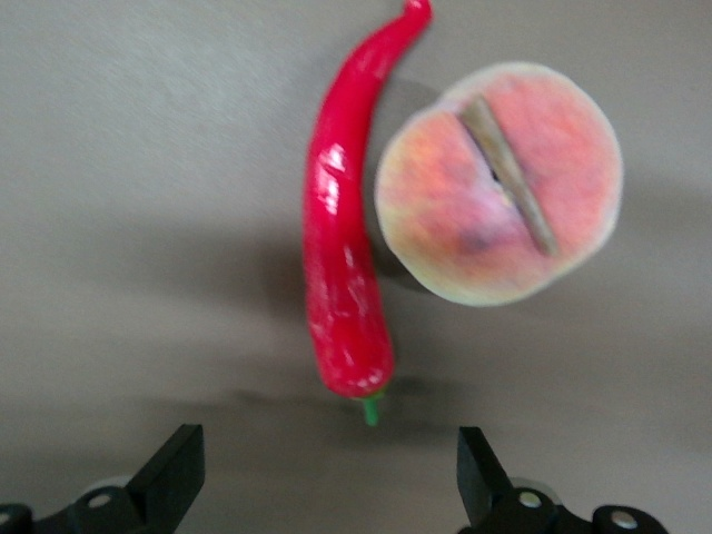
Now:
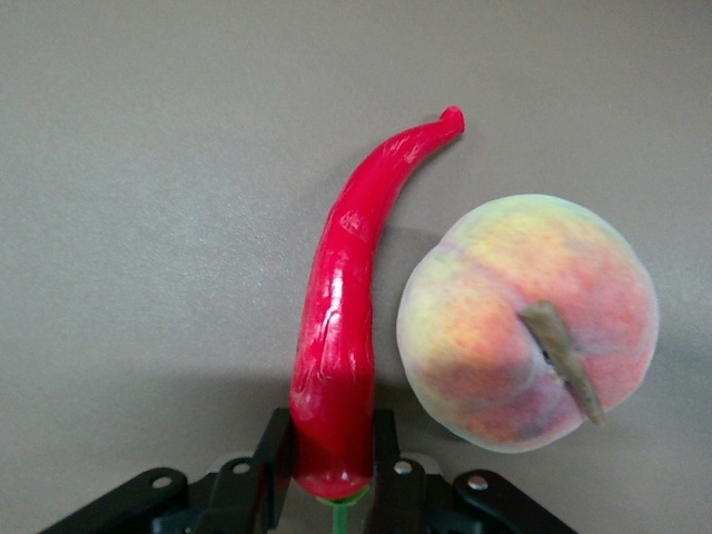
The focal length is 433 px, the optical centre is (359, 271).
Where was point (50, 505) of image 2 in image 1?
[84, 338]
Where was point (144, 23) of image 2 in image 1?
out of view
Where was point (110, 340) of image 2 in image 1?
[135, 203]
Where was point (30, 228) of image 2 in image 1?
[49, 73]
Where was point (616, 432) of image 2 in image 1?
[568, 344]
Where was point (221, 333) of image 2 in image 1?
[242, 211]
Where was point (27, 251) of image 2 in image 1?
[47, 99]
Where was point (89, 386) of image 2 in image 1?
[115, 243]
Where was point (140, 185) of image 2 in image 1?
[167, 43]
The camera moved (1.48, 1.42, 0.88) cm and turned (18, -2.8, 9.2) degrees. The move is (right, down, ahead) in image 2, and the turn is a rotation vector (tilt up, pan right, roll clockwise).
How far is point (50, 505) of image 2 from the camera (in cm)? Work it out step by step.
Match in image 1: (84, 338)
Lens distortion: small
With the camera's turn undone = (84, 338) rotated by (-18, 2.8, -9.2) degrees = (108, 533)
Parallax in x = 108 − 50 = 58 px
Pixels from centre = 108 − 359 = -251 px
Depth = (focal length × move right − pixels from centre × move ahead) / parallax = (433 × 1.48 − (-251) × 0.88) / 58 = (640.84 − (-220.88)) / 58 = 861.72 / 58 = 14.9 cm
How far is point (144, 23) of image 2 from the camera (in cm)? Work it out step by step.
Match in image 1: out of view, so can't triangulate
Estimated depth ≈ 17.3 cm
